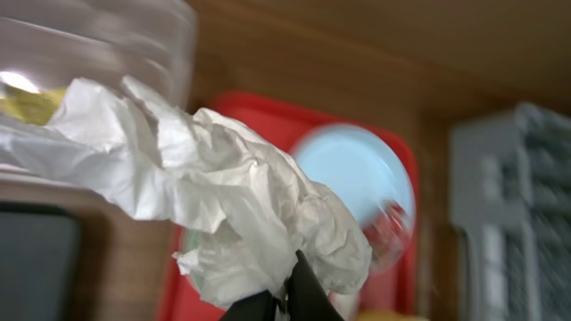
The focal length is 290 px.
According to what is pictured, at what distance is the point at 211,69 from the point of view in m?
0.365

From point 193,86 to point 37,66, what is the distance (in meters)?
0.158

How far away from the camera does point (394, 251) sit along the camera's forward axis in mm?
339

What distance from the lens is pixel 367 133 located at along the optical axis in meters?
0.396

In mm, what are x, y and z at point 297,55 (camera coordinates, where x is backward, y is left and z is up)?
(-408, -17, 149)

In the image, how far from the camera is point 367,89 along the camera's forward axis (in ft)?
1.421

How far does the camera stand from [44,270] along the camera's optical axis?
27.0cm

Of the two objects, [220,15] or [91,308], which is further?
[220,15]

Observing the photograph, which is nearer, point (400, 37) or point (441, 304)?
point (441, 304)

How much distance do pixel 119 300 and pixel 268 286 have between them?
0.294 m

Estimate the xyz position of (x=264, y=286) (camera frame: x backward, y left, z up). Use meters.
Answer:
(-0.068, 0.005, -0.029)

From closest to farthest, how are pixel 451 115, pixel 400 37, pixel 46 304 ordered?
pixel 46 304
pixel 400 37
pixel 451 115

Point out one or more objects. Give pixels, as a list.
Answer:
- crumpled white tissue [205, 186]

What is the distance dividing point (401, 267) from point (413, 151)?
17.0 centimetres

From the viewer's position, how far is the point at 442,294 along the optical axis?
40.2cm

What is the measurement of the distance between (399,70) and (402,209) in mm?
227

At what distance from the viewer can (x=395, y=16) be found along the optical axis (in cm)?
39.9

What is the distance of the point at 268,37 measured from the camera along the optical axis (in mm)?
399
